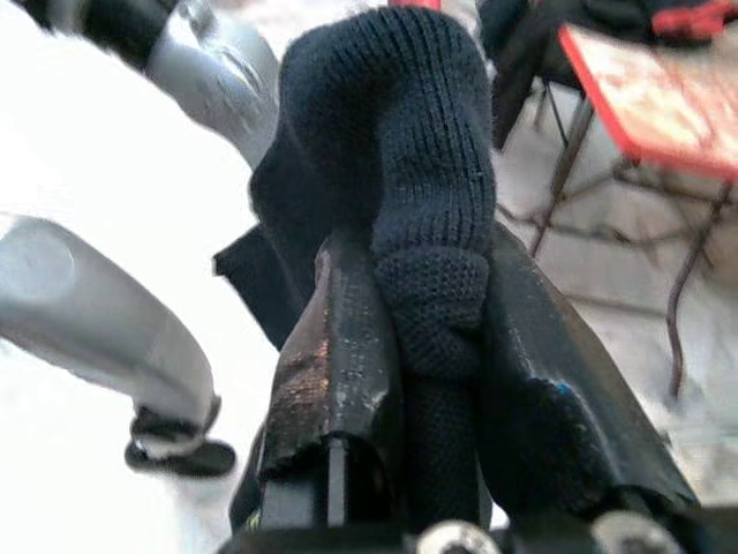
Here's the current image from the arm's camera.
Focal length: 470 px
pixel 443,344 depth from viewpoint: 6.3 cm.
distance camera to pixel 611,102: 52.7 cm.
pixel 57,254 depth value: 31.8 cm.
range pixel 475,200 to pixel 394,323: 2.2 cm.
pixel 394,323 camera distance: 6.4 cm.
